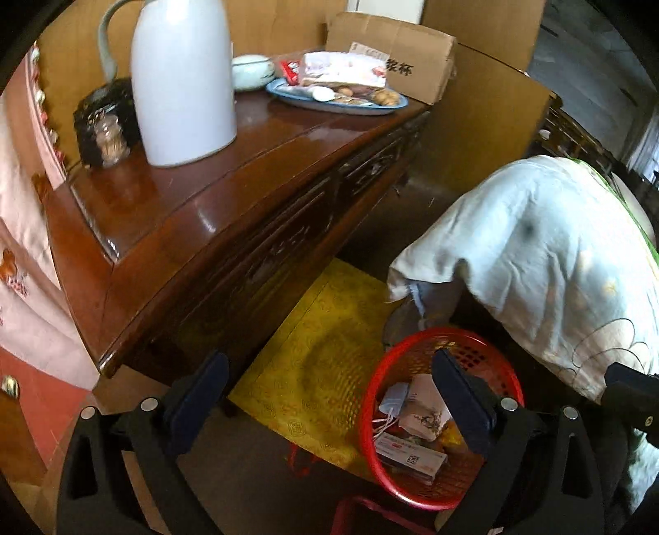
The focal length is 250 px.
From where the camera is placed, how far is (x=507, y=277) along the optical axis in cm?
20.1

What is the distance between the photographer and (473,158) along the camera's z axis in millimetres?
801

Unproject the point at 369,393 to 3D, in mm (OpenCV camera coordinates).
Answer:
(36, 107, 223)

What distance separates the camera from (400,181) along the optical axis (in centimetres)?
96.8

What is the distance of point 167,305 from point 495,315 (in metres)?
0.312

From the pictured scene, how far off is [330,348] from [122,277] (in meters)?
0.339

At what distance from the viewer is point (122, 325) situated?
143 millimetres

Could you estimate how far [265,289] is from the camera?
0.352 metres

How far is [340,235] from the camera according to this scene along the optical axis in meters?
0.519

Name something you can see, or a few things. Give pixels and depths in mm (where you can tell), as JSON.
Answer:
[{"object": "yellow mat", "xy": [325, 345], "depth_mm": 428}, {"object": "dark wooden worktop", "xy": [231, 173], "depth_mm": 256}, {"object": "red basket", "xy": [370, 416], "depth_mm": 211}, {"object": "pale packet", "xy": [419, 416], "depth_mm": 294}, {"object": "white jug", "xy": [181, 82]}]

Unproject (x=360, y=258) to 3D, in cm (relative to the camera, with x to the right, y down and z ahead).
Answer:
(8.1, -6.3, 72.5)

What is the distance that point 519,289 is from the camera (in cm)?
19.4

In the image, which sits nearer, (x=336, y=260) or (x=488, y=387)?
(x=488, y=387)

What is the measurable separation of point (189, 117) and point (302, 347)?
0.387m

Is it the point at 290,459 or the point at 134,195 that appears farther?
the point at 290,459

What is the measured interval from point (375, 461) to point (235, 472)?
363mm

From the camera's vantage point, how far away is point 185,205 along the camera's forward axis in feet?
0.717

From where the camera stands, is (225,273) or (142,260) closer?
(142,260)
